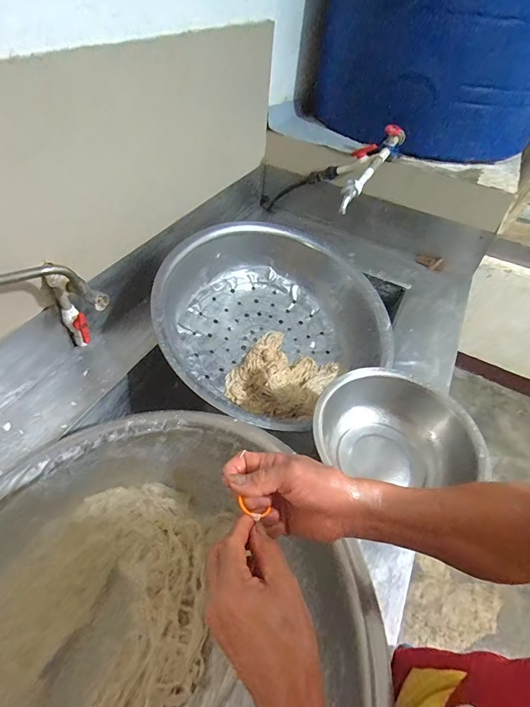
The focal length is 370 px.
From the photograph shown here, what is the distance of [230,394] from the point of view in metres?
1.00

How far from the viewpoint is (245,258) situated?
1192mm

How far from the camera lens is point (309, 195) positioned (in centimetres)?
141.1

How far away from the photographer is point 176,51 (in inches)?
34.99

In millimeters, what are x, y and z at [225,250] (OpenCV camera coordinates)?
(-121, -318, 1142)

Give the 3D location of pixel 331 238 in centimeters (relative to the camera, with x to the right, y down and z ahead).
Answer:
(27.0, -46.5, 150.0)

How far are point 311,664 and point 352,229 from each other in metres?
1.41

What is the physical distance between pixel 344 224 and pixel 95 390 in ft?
3.55

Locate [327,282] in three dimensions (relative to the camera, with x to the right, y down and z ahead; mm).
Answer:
(202, -232, 1207)

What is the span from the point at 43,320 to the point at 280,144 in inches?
39.35

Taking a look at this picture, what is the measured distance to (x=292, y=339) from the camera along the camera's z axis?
46.62 inches

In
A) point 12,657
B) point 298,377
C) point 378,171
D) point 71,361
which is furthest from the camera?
point 378,171

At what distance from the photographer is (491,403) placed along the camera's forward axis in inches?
82.86

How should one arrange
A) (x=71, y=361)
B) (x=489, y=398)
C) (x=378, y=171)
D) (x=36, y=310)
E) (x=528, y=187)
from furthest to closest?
1. (x=489, y=398)
2. (x=528, y=187)
3. (x=378, y=171)
4. (x=71, y=361)
5. (x=36, y=310)

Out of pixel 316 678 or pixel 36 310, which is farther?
pixel 36 310

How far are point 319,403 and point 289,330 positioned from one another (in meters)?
0.46

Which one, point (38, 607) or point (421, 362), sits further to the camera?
point (421, 362)

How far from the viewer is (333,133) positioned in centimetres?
150.9

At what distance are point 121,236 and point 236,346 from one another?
0.56 m

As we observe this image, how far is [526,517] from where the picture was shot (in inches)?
14.28

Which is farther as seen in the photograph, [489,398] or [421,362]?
[489,398]

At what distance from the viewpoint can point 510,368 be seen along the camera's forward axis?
2115 mm

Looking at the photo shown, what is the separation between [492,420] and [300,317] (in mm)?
1444
